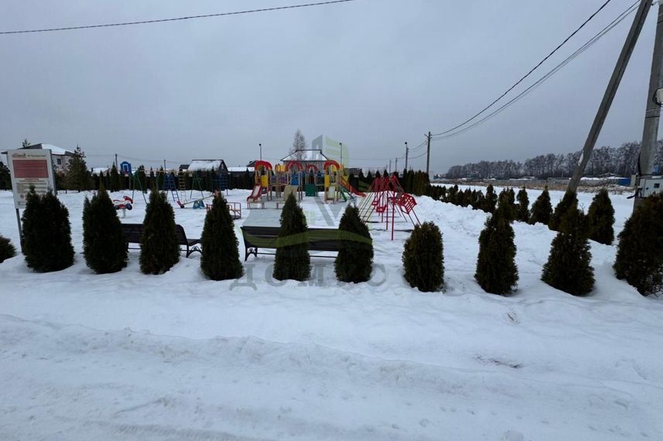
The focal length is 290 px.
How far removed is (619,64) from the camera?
6758 mm

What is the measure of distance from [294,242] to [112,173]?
116 ft

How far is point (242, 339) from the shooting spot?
9.39 feet

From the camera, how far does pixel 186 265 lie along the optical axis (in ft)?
16.0

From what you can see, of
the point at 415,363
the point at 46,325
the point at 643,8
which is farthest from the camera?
the point at 643,8

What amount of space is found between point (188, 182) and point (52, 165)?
101 ft

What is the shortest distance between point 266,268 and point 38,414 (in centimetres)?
339

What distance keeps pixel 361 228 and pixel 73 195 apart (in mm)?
26430

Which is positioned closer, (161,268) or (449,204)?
(161,268)

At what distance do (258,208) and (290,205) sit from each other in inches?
481

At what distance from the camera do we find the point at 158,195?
4687mm

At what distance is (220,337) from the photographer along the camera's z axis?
291 cm

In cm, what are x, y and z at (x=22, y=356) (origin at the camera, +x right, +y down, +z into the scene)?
(-281, 124, 257)

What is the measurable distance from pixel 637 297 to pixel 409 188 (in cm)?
2321

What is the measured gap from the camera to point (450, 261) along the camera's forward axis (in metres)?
6.17

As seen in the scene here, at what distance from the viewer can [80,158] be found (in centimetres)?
2908

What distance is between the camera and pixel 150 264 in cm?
471

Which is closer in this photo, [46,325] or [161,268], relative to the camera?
[46,325]

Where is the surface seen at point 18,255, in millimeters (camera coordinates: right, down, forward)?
(-6108, 675, 5502)

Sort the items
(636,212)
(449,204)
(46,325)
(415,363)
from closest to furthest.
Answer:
(415,363) < (46,325) < (636,212) < (449,204)

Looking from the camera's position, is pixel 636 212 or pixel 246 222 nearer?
pixel 636 212

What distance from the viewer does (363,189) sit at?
1242 inches

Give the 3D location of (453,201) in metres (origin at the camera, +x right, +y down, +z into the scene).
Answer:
(6.22, -0.99, 15.21)
